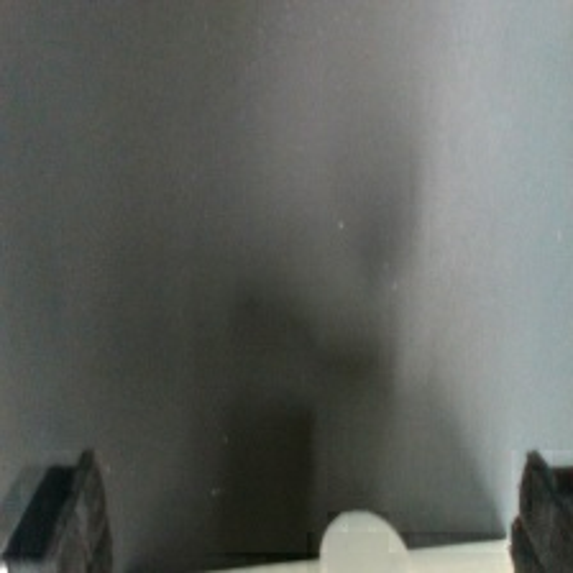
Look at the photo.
closest to cam between point column 431, row 113 and point column 484, row 448?

Point column 431, row 113

What is the distance between the camera and point column 218, row 397? Roughly is fine.

0.11 m

If I'm looking through this camera, how far away is point column 484, row 502? Roughly is fine.

0.13 m

Work out how far point column 374, row 315 is from the camera's viewpoint. Roughly is fine.

0.11 m

Need depth of point column 80, row 236 from the camera. Roughly is fine.

0.09 m

How far do you reckon point column 374, row 315 is from point column 431, row 113? Roughly is fine.

0.03 m

What distance is point column 520, row 223 from the camera at? Roughly is fine.

0.11 m

Compute the norm of the vector from point column 520, row 223 to point column 218, row 397. Roughly is fine.

0.08 m

